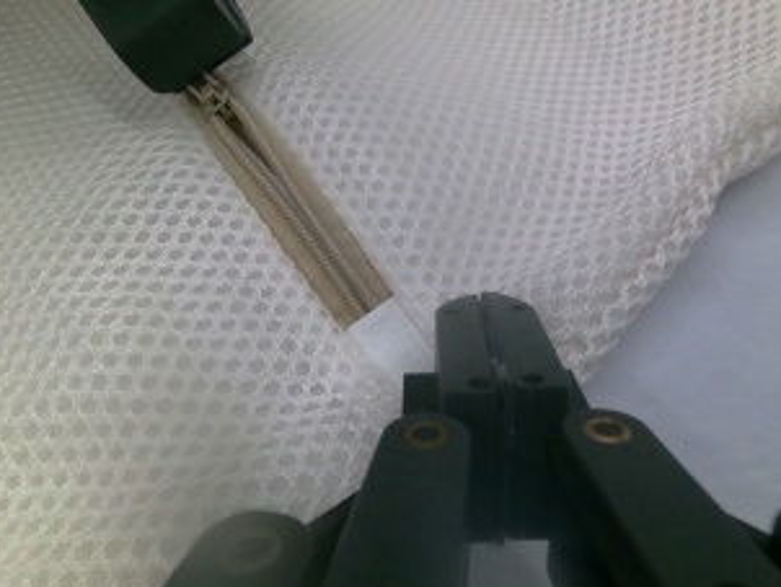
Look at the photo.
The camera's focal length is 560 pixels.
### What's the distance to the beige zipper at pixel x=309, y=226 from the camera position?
roughly 4.3 inches

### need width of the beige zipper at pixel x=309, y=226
roughly 0.5 inches

